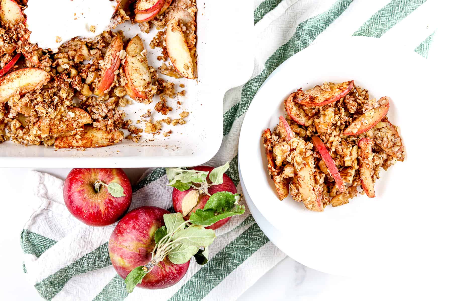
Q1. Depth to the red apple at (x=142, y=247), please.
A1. 17.7 inches.

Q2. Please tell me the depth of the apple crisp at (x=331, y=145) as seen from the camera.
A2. The camera is 17.4 inches from the apple crisp at (x=331, y=145).

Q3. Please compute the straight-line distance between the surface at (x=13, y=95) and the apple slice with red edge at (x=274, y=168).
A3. Straight line: 9.8 inches.

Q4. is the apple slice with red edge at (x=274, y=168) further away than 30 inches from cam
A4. no

